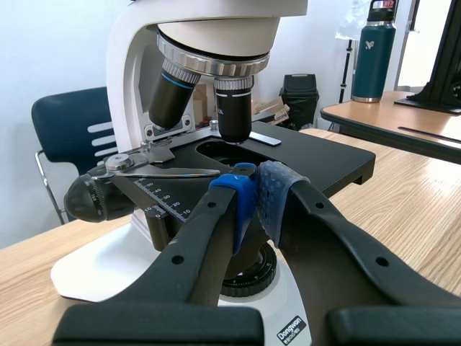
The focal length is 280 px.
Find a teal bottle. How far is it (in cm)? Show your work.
Location: (378, 34)
Edge pixels: (359, 47), (390, 53)
Span in pixels = √((390 − 359)² + (53 − 47)²) = 32 px
Physical span ≈ 10.0 cm
Depth = focal length × physical span ÷ span in pixels = 280 × 10.0 ÷ 32 = 87.5 cm
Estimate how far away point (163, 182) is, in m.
0.170
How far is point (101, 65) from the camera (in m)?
1.147
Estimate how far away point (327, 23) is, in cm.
213.3
